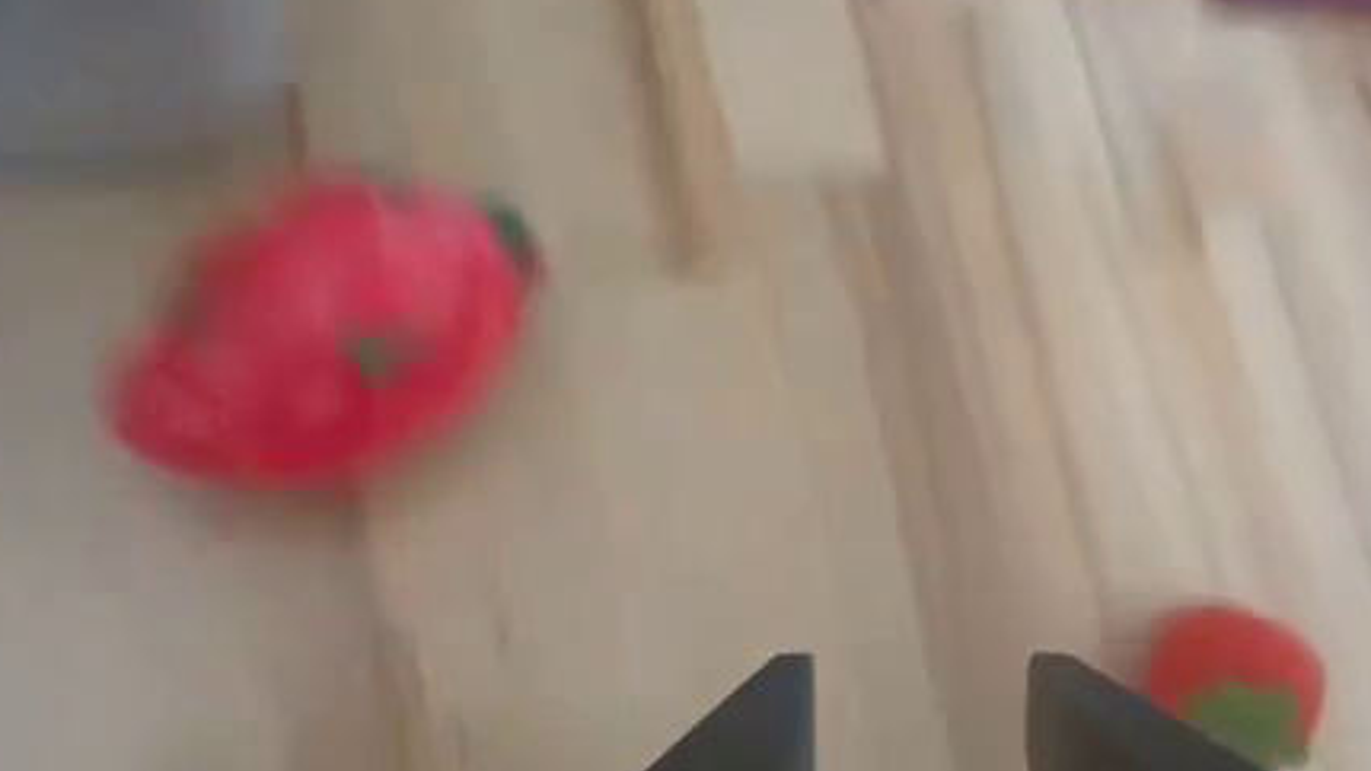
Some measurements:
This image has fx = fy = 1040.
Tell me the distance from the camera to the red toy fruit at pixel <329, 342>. 164 millimetres
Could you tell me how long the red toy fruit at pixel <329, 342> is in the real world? 76 millimetres
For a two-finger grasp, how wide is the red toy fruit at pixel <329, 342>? 43 millimetres
